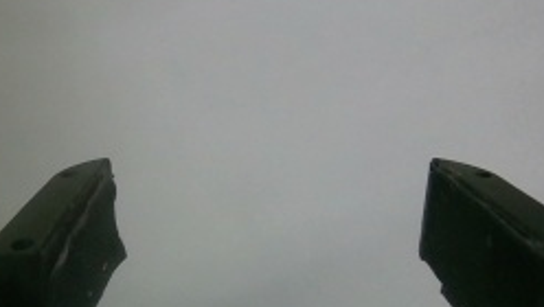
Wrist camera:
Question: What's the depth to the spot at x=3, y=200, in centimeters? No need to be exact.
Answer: 26cm.

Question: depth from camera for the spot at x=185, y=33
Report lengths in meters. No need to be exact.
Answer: 0.32m.

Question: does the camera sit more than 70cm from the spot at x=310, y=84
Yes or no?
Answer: No.

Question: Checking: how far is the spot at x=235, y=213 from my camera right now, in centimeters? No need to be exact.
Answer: 31cm.

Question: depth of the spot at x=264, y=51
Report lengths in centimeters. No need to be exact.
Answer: 34cm.

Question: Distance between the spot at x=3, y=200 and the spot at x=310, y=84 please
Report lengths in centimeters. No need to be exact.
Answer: 22cm.

